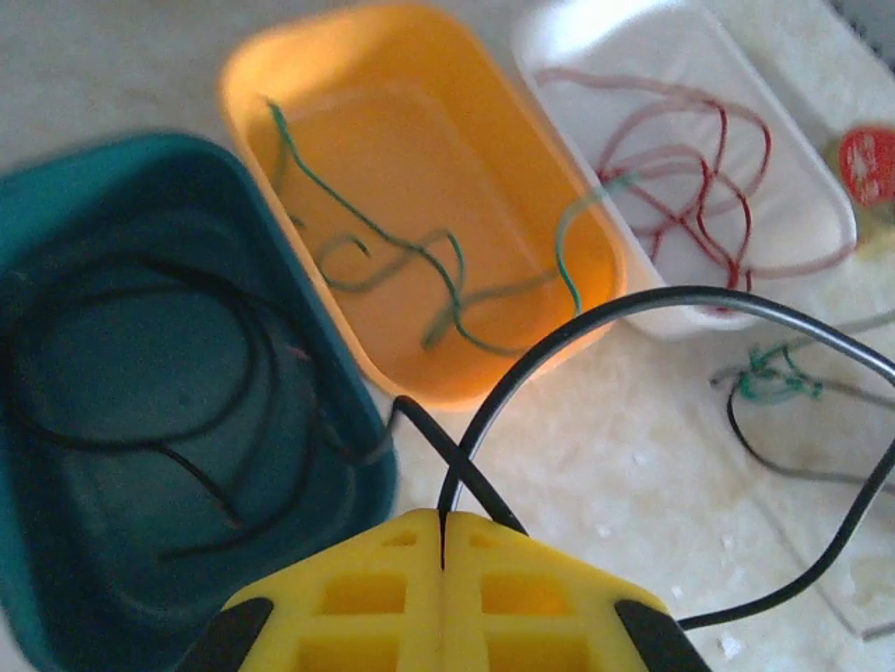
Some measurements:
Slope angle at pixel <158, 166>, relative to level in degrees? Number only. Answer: 79
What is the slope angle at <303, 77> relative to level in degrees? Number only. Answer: 87
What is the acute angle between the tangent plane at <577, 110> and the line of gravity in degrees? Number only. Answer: 88
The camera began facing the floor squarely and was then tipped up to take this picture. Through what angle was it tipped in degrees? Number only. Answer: 21
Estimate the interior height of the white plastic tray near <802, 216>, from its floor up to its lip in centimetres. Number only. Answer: 6.3
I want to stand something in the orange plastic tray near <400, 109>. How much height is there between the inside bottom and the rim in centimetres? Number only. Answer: 6.2
